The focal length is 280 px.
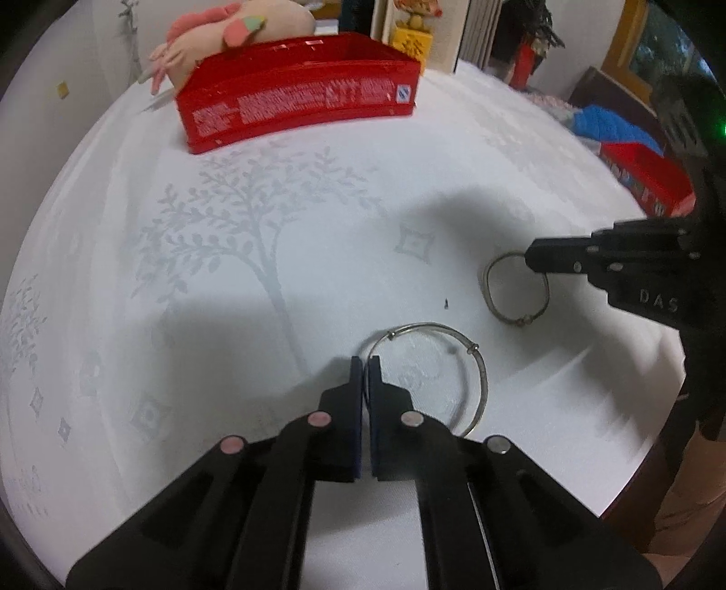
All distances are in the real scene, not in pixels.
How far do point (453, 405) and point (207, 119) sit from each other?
294 millimetres

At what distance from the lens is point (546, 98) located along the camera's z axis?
145.5cm

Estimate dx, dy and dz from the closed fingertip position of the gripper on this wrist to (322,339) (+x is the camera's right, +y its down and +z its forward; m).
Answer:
(-0.021, -0.014, 0.009)

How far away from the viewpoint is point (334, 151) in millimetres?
215

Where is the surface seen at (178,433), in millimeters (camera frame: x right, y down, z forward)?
(-96, 70, 109)

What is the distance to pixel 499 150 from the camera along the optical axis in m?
0.244

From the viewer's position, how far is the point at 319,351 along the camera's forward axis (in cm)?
13.6

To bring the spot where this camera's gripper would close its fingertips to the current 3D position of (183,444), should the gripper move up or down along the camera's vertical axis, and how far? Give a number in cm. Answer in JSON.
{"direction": "down", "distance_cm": 4.0}

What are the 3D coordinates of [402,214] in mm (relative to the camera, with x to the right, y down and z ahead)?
(26, -57, 183)

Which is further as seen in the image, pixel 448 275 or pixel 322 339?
pixel 448 275

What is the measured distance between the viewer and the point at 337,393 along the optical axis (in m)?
0.091

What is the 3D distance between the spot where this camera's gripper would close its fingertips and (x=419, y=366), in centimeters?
2.9

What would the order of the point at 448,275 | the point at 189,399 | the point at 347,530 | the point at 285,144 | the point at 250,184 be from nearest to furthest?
1. the point at 347,530
2. the point at 189,399
3. the point at 448,275
4. the point at 250,184
5. the point at 285,144

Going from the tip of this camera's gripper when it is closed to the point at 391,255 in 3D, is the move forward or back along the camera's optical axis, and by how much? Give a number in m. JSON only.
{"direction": "forward", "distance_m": 0.035}

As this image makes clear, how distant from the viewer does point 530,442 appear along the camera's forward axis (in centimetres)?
11.7

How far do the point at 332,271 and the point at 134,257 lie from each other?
0.510 ft

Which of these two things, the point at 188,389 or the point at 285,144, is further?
the point at 285,144

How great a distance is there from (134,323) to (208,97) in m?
0.196

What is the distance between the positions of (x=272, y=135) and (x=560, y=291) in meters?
0.281

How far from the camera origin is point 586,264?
0.375 feet

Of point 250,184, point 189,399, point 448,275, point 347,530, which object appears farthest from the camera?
point 250,184

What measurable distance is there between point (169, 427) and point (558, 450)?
0.215 metres

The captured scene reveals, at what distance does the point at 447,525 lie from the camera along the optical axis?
38 millimetres

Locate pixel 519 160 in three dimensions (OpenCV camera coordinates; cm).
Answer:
(16.8, -14.9, 24.0)

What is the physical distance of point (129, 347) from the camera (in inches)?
4.95

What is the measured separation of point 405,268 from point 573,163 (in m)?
0.331

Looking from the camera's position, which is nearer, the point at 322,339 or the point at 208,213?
the point at 322,339
